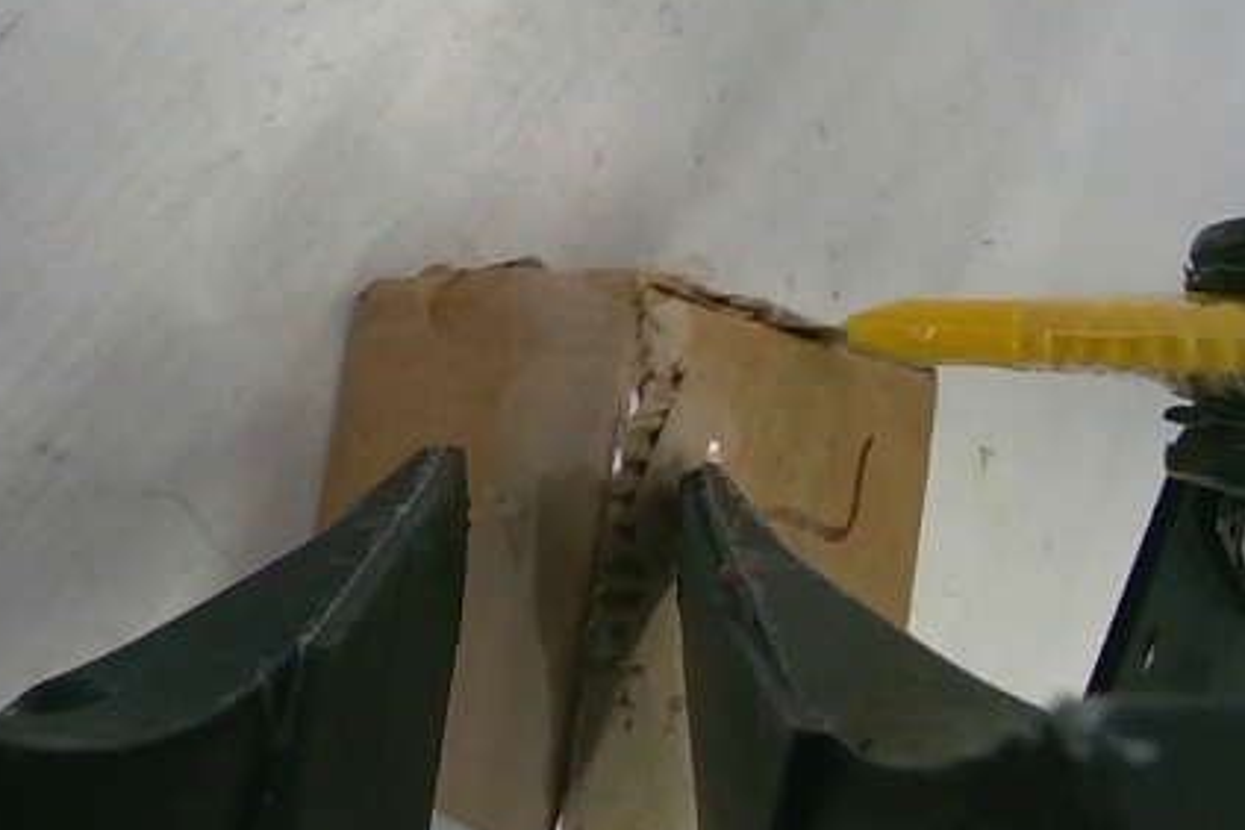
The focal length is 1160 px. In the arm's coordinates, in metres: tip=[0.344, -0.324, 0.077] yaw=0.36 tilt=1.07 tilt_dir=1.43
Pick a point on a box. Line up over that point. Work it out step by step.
Box: pixel (590, 384)
Going straight down, the gripper lands at: (567, 484)
Error right in the picture ~ 0.000 m
Error up in the picture ~ 0.013 m
Picture right, in the arm's axes = (cos(yaw), sin(yaw)) = (cos(0.36), sin(0.36)) = (0.936, 0.352)
Picture up, in the arm's axes = (-sin(yaw), cos(yaw)) = (-0.352, 0.936)
Move = error right * picture right + error up * picture up = 0.000 * (0.936, 0.352) + 0.013 * (-0.352, 0.936) = (-0.005, 0.012) m
Target = tip + move = (0.344, -0.324) + (-0.005, 0.012) = (0.339, -0.312) m
Distance to move = sqrt((-0.005)**2 + 0.012**2) = 0.013 m
Lined up to begin with (within 0.02 m)? 0.013 < 0.02, so yes
